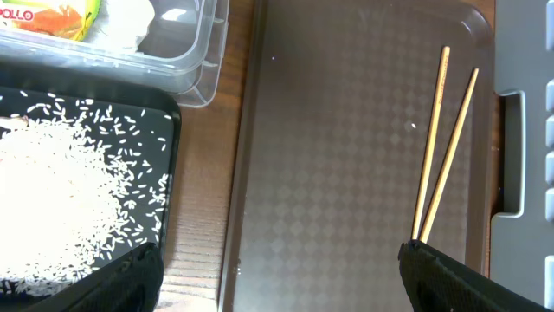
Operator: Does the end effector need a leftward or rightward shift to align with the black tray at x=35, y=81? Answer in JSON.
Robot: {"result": "left"}
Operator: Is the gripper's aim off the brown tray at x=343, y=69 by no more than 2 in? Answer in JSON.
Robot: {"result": false}
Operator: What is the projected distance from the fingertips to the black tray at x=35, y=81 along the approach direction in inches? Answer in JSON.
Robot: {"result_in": 6.3}
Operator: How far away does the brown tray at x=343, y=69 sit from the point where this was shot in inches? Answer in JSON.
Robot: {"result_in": 12.2}
